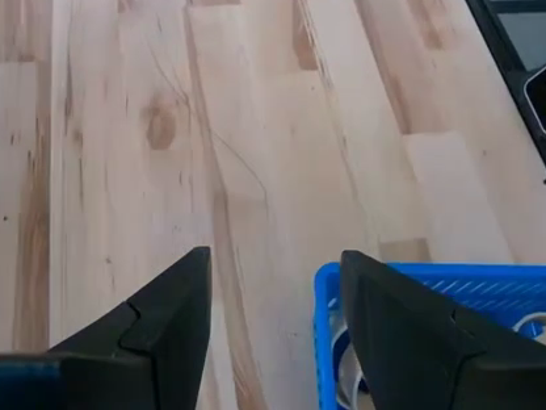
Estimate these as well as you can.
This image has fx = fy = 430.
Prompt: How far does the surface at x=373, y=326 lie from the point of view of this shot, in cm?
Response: 8.9 centimetres

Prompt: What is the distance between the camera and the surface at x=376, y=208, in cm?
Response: 26.3 centimetres

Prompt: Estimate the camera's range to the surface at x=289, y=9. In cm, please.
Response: 31.4 centimetres

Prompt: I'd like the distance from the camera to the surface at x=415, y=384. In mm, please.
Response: 73 millimetres

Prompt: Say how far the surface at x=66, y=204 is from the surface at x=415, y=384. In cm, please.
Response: 21.2 centimetres

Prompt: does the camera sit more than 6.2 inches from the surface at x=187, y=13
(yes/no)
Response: yes

